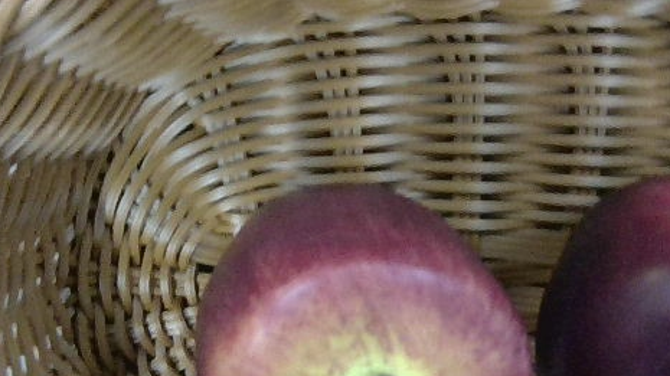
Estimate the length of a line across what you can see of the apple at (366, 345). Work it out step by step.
Real size ≈ 6.9 cm
Edges: (198, 345), (529, 345)
Apparent size = 529 - 198 = 331 px
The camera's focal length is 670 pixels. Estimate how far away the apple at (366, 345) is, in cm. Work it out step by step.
Depth = focal length · real size / apparent size = 670 · 6.9 / 331 = 14.0 cm
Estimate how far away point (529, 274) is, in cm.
19.9
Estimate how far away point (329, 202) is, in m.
0.154
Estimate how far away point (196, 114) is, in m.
0.183
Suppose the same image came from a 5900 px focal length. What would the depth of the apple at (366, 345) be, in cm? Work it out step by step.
Depth = focal length · real size / apparent size = 5900 · 6.9 / 331 = 123.0 cm
